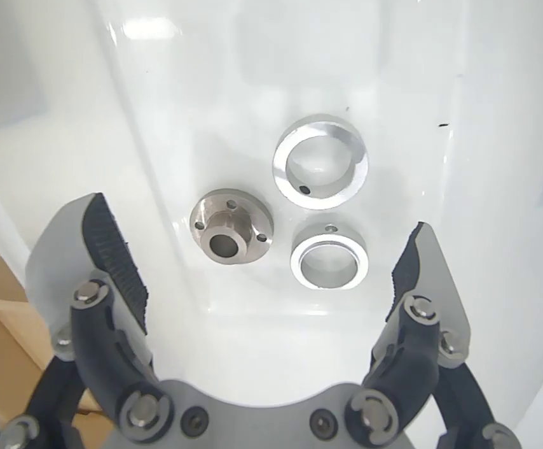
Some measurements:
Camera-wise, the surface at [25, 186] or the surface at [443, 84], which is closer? It looks like the surface at [443, 84] is nearer.
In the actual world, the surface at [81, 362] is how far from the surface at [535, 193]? roughly 221 mm
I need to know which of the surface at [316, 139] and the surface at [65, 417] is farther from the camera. That's the surface at [316, 139].
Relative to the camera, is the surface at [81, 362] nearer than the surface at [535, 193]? Yes
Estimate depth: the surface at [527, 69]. That's 135 mm.
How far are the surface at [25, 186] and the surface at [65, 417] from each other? I get 212 mm.
